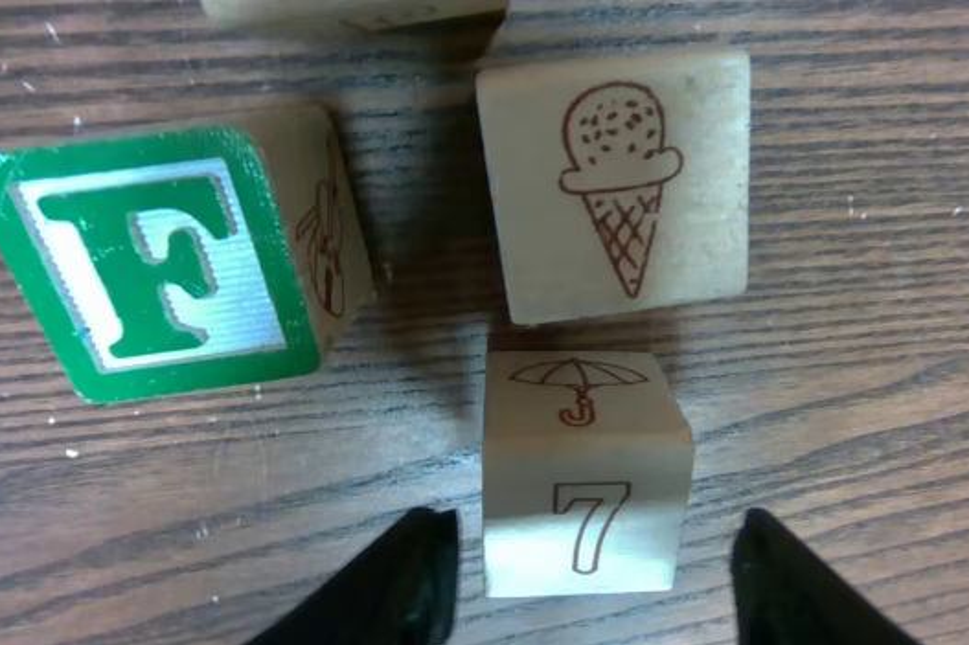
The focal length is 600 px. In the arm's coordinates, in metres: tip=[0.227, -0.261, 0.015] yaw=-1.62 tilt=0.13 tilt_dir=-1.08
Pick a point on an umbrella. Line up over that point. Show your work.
Umbrella: pixel (583, 469)
Spot straight below the gripper: (570, 544)
Gap right in the picture ~ 0.001 m
Gap up in the picture ~ 0.017 m
Picture right, in the arm's axes = (cos(yaw), sin(yaw)) = (cos(-1.62), sin(-1.62)) = (-0.049, -0.999)
Picture up, in the arm's axes = (-sin(yaw), cos(yaw)) = (0.999, -0.049)
Move = gap right * picture right + gap up * picture up = 0.001 * (-0.049, -0.999) + 0.017 * (0.999, -0.049) = (0.017, -0.002) m
New position = tip + move = (0.227, -0.261) + (0.017, -0.002) = (0.244, -0.263) m
Length of the move = sqrt(0.017**2 + (-0.002)**2) = 0.017 m
Lined up already (within 0.02 m)? 0.017 < 0.02, so yes
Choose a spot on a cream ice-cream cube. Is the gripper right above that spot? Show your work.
Cream ice-cream cube: pixel (615, 184)
Spot straight below the gripper: (570, 544)
Gap right in the picture ~ 0.003 m
Gap up in the picture ~ 0.057 m
Picture right, in the arm's axes = (cos(yaw), sin(yaw)) = (cos(-1.62), sin(-1.62)) = (-0.049, -0.999)
Picture up, in the arm's axes = (-sin(yaw), cos(yaw)) = (0.999, -0.049)
Move = gap right * picture right + gap up * picture up = 0.003 * (-0.049, -0.999) + 0.057 * (0.999, -0.049) = (0.057, -0.006) m
New position = tip + move = (0.227, -0.261) + (0.057, -0.006) = (0.284, -0.267) m
Length of the move = sqrt(0.057**2 + (-0.006)**2) = 0.057 m
Lined up (within 0.02 m)? 0.057 >= 0.02, so no
